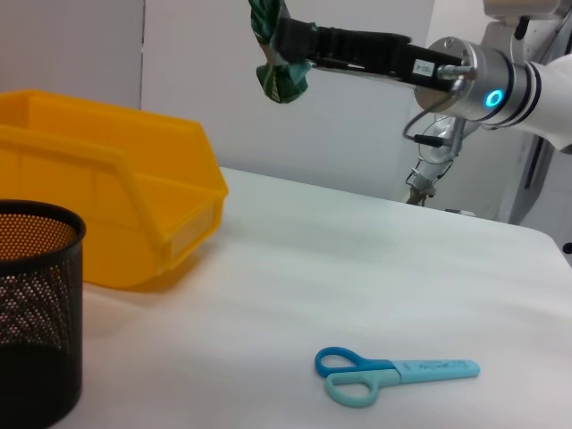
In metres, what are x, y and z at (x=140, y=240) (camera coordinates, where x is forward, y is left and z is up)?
(0.406, 0.104, -0.018)

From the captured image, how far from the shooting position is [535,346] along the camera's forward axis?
444 mm

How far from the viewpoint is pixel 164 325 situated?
0.401 metres

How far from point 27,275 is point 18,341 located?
0.036 m

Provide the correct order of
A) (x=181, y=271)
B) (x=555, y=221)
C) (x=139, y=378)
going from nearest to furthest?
(x=139, y=378) < (x=181, y=271) < (x=555, y=221)

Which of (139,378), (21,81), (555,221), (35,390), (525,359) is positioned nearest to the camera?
(35,390)

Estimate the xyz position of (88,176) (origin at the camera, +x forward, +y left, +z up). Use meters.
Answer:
(0.395, 0.138, 0.029)

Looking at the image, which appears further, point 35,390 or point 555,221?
point 555,221

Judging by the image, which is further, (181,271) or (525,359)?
(181,271)

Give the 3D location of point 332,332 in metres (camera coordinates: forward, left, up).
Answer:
(0.421, -0.040, -0.090)

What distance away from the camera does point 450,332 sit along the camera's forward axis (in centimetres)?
44.4

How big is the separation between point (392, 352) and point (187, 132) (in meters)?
0.264

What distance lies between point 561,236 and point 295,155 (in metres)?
1.454

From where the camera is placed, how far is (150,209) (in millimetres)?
398

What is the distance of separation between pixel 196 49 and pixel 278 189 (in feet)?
0.800

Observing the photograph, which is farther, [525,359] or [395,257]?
[395,257]

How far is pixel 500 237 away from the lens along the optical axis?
67.8 centimetres

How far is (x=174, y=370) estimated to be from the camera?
0.354m

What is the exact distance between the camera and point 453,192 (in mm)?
2297

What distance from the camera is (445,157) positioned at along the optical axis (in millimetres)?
1802

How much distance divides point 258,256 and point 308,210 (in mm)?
162

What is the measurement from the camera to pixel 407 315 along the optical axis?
0.462 m

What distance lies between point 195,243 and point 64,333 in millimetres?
188
